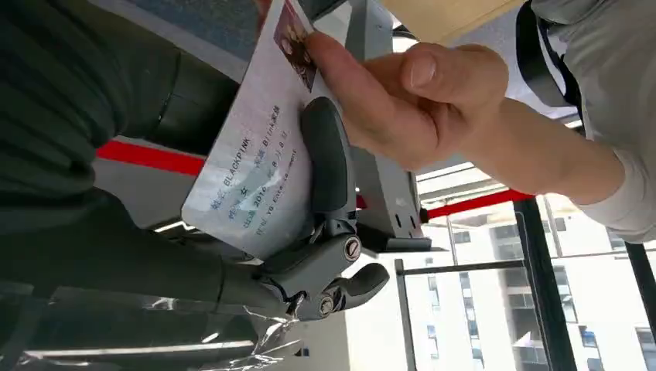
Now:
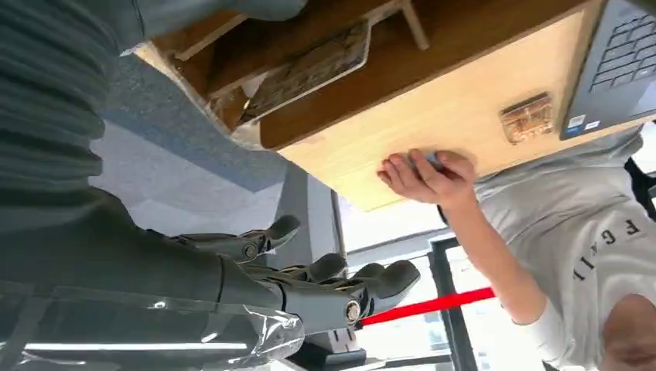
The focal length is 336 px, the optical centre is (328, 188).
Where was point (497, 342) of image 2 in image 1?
[579, 248]
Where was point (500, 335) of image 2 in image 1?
[583, 241]
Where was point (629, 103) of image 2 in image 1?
out of view
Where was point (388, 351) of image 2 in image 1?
[456, 256]
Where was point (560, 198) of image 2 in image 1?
out of view
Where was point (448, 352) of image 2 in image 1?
[521, 258]
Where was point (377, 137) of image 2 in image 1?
out of view
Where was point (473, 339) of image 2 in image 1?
[551, 246]
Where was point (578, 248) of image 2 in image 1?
out of view
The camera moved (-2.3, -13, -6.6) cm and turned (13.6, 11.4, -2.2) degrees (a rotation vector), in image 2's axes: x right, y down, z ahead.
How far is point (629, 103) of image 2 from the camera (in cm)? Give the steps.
Match in image 1: out of view, so can't triangulate
Depth ≈ 40.5 cm
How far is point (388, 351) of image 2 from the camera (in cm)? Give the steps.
Match in image 1: (456, 256)
Lens distortion: small
Corrected for the turn = (456, 256) rotated by (-13.6, -11.4, 2.2) degrees = (386, 343)
Disparity in y = 343 - 351 = -8 px, too small to triangulate
Depth ≈ 350.4 cm
